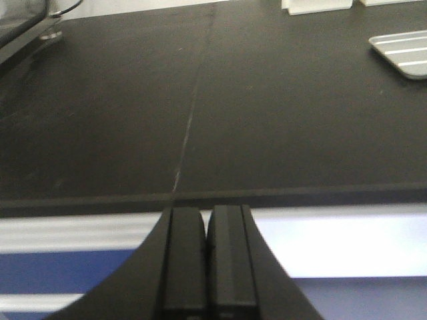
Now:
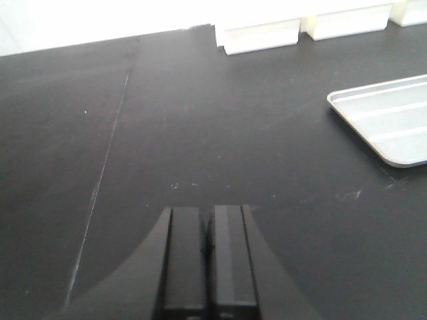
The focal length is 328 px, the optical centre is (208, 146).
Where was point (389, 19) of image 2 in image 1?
out of view
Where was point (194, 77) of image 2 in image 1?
[263, 29]
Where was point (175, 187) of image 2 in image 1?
[250, 87]
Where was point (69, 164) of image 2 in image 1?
[174, 75]
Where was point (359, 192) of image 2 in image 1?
[381, 91]
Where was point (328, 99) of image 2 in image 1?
[370, 40]
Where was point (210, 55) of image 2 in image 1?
[276, 14]
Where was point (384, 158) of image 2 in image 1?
[404, 73]
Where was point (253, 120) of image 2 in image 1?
[309, 54]
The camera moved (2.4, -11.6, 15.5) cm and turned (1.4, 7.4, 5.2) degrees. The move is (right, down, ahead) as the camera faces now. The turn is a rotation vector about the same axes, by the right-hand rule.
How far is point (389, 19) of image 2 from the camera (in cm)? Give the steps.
Match in image 1: out of view, so can't triangulate
Estimated depth ≈ 61.6 cm
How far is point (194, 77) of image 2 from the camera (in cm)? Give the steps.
Match in image 1: (263, 29)
Lens distortion: small
Corrected for the turn = (263, 29) rotated by (-1.4, -7.4, -5.2) degrees = (210, 37)
Disparity in y = 37 − 77 = -40 px
Pixels from centre = 37 − 146 = -109 px
Depth = (focal length × move down − pixels from centre × move ahead) / disparity = (328 × (-11.6) − (-109) × 15.5) / (-40) = (-3804.8 − (-1689.5)) / (-40) = -2115.3 / (-40) = 52.9 cm
